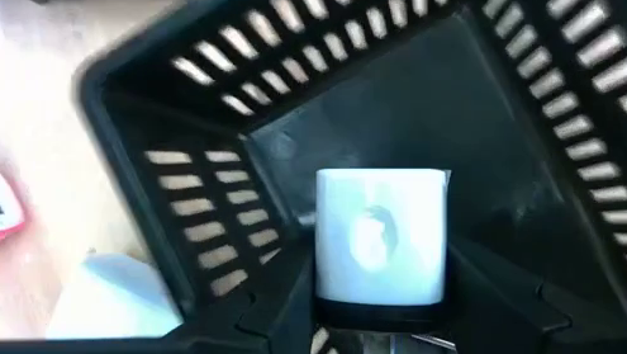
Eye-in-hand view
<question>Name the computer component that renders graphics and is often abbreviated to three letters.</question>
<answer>The GPU</answer>
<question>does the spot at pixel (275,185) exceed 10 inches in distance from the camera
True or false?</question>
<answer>False</answer>
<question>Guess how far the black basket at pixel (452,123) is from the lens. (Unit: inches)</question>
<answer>About 5.0 inches</answer>
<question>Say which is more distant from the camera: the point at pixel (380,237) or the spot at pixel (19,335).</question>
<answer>The spot at pixel (19,335)</answer>
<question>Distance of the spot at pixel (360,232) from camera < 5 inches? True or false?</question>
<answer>True</answer>
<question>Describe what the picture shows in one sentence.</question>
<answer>A glossy white object with a bright reflection is held in front of a dark plastic basket with slotted sides, which sits on a pale surface.</answer>
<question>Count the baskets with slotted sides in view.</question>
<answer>One</answer>
